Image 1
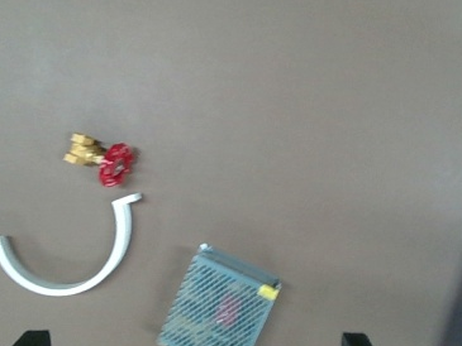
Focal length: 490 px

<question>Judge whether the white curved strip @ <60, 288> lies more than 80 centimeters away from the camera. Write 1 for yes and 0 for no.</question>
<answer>0</answer>
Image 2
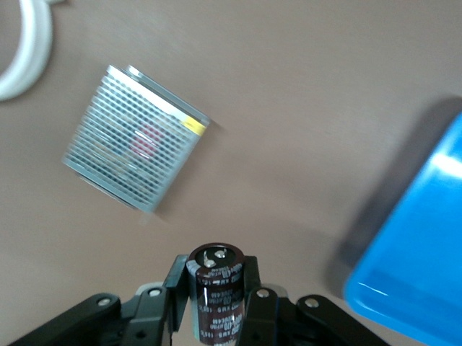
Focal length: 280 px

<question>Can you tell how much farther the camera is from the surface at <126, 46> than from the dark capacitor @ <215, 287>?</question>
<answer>15.0 centimeters</answer>
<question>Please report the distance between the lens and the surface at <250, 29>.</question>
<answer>27.8 centimeters</answer>
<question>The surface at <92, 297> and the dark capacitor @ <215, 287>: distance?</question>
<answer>5.4 centimeters</answer>
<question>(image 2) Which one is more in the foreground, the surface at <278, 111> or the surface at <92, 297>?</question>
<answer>the surface at <92, 297></answer>
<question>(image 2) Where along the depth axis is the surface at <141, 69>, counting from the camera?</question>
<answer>28.9 centimeters</answer>
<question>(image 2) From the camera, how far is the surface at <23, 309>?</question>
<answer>36.5 centimeters</answer>
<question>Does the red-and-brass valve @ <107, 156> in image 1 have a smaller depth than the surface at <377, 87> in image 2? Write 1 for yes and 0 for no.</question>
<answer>0</answer>
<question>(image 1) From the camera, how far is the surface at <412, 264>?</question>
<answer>56.3 centimeters</answer>
